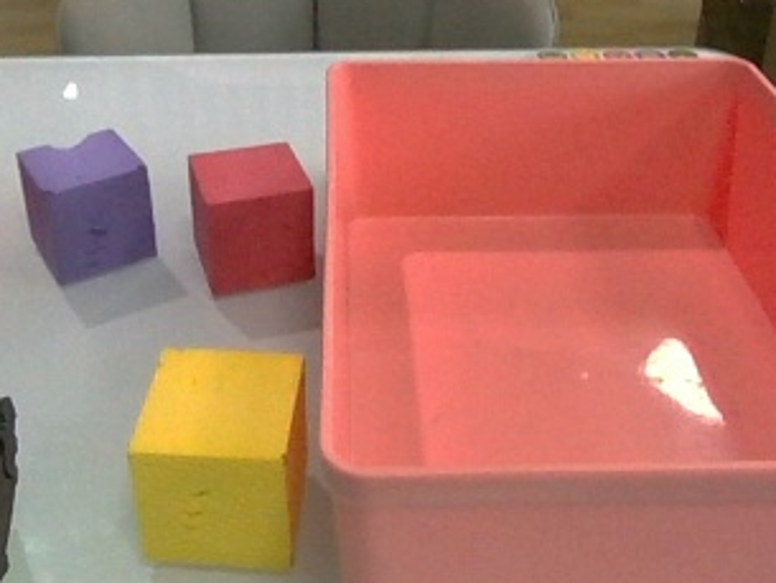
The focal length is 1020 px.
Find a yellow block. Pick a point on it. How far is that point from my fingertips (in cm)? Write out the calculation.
Where the fingertips would meet: at (391, 425), depth: about 10.0 cm
Yellow block: at (217, 451), depth: about 37.3 cm
Forward = object depth - fingertip depth = 37.3 - 10.0 = 27.3 cm
Right of the fingertips: about -4.3 cm
Down from the fingertips: about 7.1 cm
Distance = sqrt(forward^2 + right^2 + down^2) = sqrt(27.3^2 + (-4.3)^2 + 7.1^2) = 28.5 cm
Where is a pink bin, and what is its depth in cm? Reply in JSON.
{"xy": [619, 314], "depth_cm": 54.4}
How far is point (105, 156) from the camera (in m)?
0.58
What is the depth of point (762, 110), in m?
0.55
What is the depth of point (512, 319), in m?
0.54
